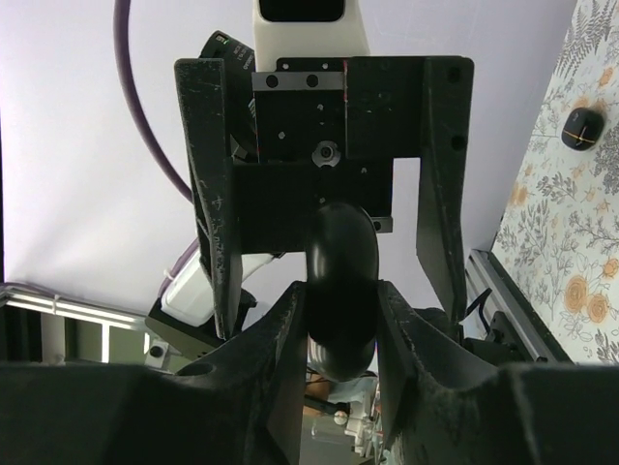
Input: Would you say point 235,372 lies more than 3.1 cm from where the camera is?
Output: Yes
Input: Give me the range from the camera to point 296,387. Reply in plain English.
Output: Looking through the camera, point 296,387 is about 10.0 cm away.
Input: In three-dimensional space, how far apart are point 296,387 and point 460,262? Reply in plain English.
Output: The distance from point 296,387 to point 460,262 is 9.5 cm.
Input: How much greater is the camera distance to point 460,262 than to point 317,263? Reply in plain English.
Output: The depth gap between point 317,263 and the farther point 460,262 is 3.7 cm.
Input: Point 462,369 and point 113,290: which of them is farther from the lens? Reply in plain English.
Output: Seen from the camera, of point 462,369 and point 113,290 the further one is point 113,290.
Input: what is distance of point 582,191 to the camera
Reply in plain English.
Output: In this image, the depth of point 582,191 is roughly 42.9 cm.
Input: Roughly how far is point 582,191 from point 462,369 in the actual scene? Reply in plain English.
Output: Between point 582,191 and point 462,369, the distance is 45.4 cm.
